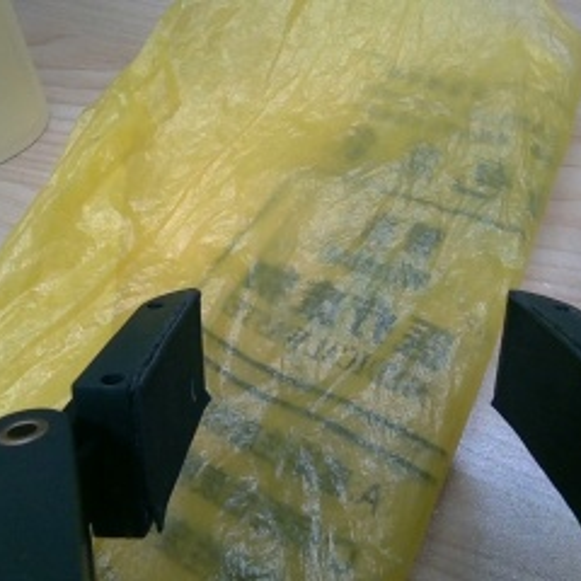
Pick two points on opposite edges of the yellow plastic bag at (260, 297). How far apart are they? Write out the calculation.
Physical size ≈ 12.7 cm
Opposite edges: (28, 214), (481, 377)
Apparent size = √((481 - 28)² + (377 - 214)²) = 481 px
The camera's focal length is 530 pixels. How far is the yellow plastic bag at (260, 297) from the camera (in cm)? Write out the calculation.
Depth = focal length · physical size / apparent size = 530 · 12.7 / 481 = 14.0 cm
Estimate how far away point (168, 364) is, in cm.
7.8
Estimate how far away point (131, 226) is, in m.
0.15
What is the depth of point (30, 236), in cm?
14.1
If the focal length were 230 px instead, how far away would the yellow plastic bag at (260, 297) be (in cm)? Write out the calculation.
Depth = focal length · physical size / apparent size = 230 · 12.7 / 481 = 6.1 cm
